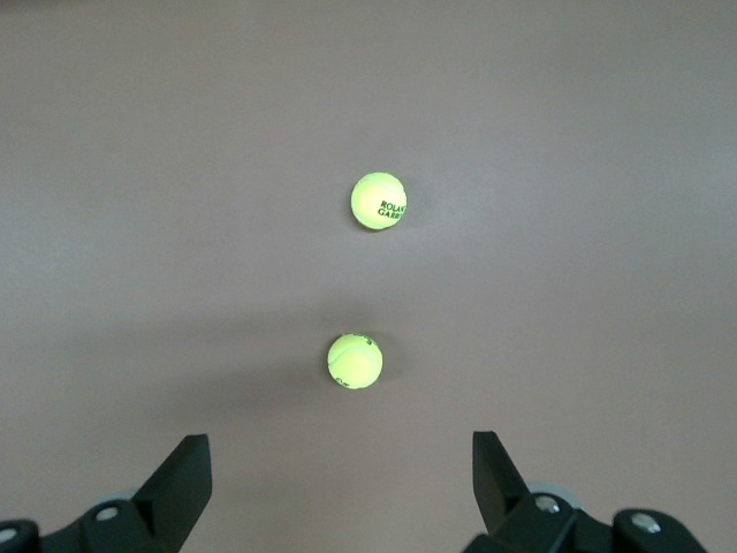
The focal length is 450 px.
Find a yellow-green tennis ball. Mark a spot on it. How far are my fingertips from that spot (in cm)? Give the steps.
Where the fingertips would meet: at (341, 440), depth ≈ 16.4 cm
Yellow-green tennis ball: at (354, 356), depth ≈ 53.2 cm
Forward = object depth − fingertip depth = 53.2 − 16.4 = 36.8 cm
Right of the fingertips ≈ -1.0 cm
Down from the fingertips ≈ 3.3 cm
Total distance = √(forward² + right² + down²) = √(36.8² + (-1.0)² + 3.3²) = 37.0 cm
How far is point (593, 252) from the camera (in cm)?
58.8
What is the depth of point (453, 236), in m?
0.582
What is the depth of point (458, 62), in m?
0.569
